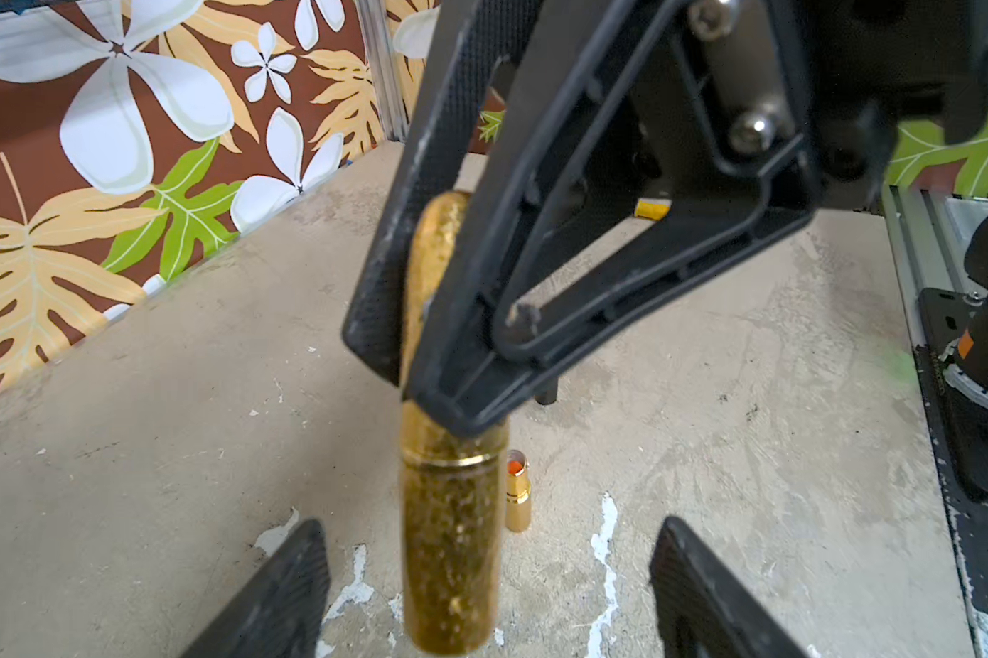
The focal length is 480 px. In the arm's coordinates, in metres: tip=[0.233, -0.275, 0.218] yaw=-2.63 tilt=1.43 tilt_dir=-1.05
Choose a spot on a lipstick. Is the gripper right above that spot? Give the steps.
Lipstick: at (449, 550)
Spot straight below the gripper: (497, 545)
Offset right in the image ~ -0.006 m
Offset up in the image ~ -0.009 m
Image right, in the arm's axes = (cos(yaw), sin(yaw)) = (cos(-2.63), sin(-2.63)) = (-0.872, -0.490)
Image up, in the arm's axes = (-sin(yaw), cos(yaw)) = (0.490, -0.872)
Move = offset right * image right + offset up * image up = -0.006 * (-0.872, -0.490) + (-0.009) * (0.490, -0.872) = (0.001, 0.011) m
Goal = tip + move = (0.233, -0.275) + (0.001, 0.011) = (0.234, -0.264) m
Distance to move = sqrt(0.001**2 + 0.011**2) = 0.011 m
Lined up (within 0.02 m)? 0.011 < 0.02, so yes
